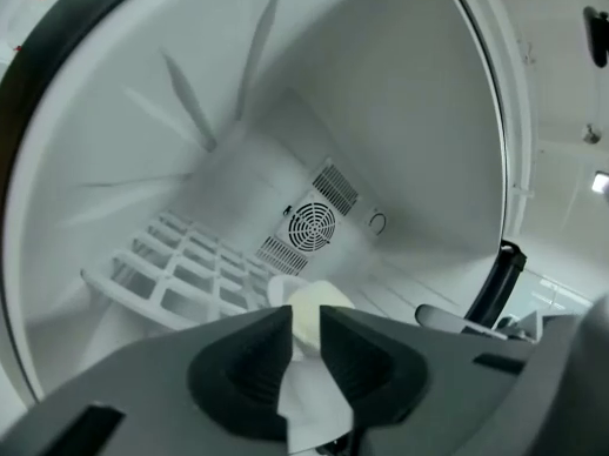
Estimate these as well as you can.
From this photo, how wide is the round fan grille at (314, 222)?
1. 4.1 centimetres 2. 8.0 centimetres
2
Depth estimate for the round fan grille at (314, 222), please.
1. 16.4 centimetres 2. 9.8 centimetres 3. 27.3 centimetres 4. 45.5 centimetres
3
